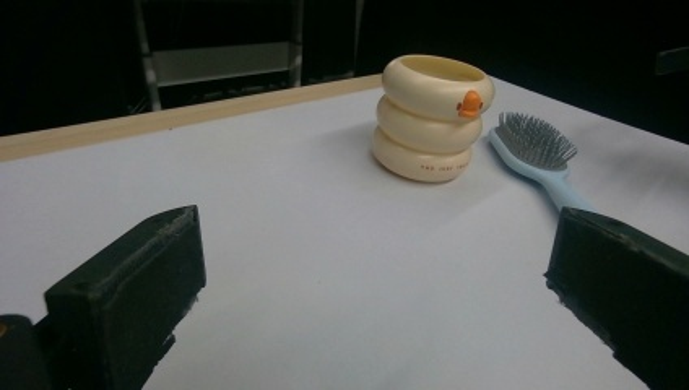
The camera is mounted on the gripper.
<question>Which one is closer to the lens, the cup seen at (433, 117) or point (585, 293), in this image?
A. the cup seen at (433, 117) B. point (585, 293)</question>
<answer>B.</answer>
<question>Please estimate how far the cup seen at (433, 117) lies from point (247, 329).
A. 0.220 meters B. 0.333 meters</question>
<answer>A.</answer>
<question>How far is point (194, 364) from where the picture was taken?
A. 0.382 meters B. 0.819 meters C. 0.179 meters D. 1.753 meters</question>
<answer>C.</answer>
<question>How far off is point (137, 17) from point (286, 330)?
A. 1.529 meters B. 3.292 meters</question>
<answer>A.</answer>
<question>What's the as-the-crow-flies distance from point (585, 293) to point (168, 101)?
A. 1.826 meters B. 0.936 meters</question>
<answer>A.</answer>
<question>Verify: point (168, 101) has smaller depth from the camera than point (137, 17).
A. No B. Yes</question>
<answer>A.</answer>
